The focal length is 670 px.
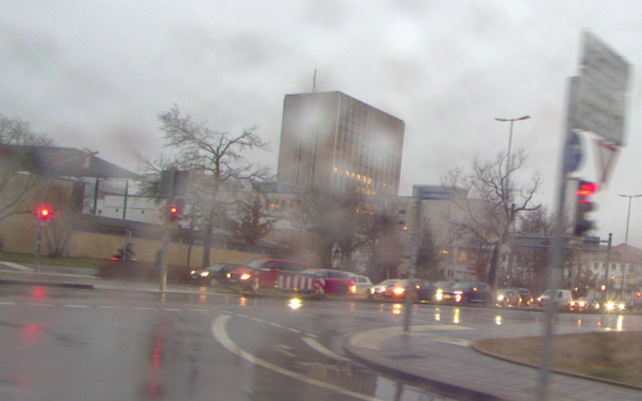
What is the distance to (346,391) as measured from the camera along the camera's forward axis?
8926 mm

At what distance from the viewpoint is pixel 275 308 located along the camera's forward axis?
29.6 meters

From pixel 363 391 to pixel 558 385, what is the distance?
11.0 feet

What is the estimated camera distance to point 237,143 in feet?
189

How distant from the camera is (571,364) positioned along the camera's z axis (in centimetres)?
1190

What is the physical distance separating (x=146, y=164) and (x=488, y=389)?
47.0 meters

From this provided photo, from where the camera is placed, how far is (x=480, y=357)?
503 inches

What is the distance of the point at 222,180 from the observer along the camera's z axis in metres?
58.1

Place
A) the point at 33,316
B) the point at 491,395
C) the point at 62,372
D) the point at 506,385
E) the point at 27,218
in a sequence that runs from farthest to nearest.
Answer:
the point at 27,218 → the point at 33,316 → the point at 506,385 → the point at 491,395 → the point at 62,372

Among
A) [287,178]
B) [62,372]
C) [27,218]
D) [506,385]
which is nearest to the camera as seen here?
[62,372]

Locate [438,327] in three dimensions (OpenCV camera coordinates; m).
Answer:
(3.23, 3.38, 18.05)

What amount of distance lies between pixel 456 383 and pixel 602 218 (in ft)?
10.9

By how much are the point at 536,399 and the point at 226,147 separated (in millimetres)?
50527

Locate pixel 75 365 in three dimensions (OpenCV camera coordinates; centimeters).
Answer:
(-312, 208, 917)

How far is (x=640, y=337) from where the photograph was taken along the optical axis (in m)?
17.8

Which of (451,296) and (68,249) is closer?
(451,296)

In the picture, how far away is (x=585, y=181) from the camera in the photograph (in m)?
9.33

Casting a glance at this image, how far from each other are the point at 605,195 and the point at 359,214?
5943 cm

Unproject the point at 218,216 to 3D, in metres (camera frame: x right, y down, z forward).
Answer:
(-7.67, 1.31, 54.15)

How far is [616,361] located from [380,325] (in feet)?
22.9

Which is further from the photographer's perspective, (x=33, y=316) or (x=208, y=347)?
(x=33, y=316)

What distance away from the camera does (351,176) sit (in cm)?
6956

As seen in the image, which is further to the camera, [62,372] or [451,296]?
[451,296]
